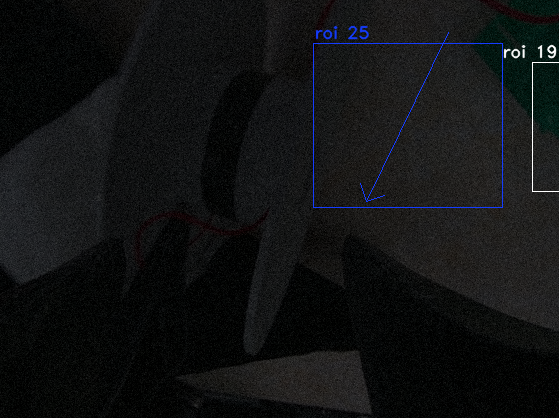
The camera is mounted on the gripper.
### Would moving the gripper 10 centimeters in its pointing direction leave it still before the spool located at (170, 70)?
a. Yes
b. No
b. No

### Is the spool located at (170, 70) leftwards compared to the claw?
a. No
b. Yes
b. Yes

